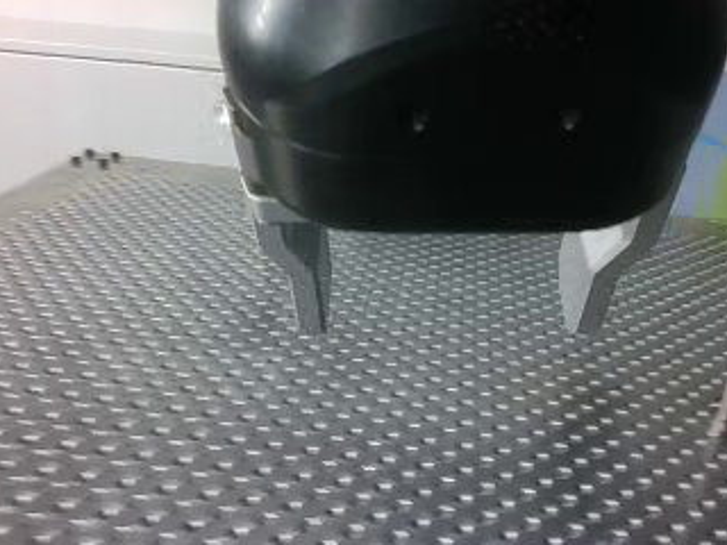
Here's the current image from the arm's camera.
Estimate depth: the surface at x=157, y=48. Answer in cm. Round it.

about 126 cm

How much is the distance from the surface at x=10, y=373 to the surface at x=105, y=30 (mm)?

about 1128 mm

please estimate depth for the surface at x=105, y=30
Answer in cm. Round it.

about 137 cm

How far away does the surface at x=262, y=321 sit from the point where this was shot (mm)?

about 482 mm

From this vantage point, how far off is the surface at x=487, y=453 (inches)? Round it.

about 14 in

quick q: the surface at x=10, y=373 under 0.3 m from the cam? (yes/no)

no

